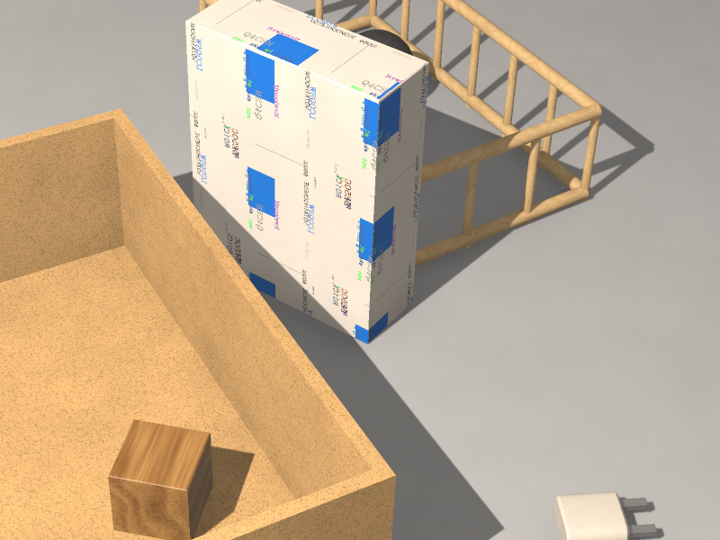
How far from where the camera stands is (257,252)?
1128mm

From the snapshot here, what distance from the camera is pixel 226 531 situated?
0.817m

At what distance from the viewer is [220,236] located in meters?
1.144

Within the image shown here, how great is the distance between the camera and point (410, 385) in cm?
107.9

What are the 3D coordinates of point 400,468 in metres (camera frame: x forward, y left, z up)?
(1.019, -0.027, -0.130)

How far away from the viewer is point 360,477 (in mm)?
850

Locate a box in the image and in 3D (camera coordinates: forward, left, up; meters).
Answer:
(309, 158), at (1.043, 0.034, 0.075)

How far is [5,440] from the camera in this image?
102.3cm

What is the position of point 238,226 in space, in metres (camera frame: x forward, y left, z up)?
(1.126, 0.089, 0.032)

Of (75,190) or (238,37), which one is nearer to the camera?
(238,37)

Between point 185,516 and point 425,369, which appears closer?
point 185,516

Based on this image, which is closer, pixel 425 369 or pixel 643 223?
pixel 425 369

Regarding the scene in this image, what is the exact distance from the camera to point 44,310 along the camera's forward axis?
112.3cm

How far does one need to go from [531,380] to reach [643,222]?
0.211m

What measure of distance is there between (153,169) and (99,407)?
16.6cm

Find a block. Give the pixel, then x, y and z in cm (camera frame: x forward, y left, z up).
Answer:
(161, 481), at (93.3, 11.9, -12.7)

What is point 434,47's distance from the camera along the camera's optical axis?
136.1cm

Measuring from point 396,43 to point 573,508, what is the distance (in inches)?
19.19

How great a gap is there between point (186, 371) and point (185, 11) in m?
0.494
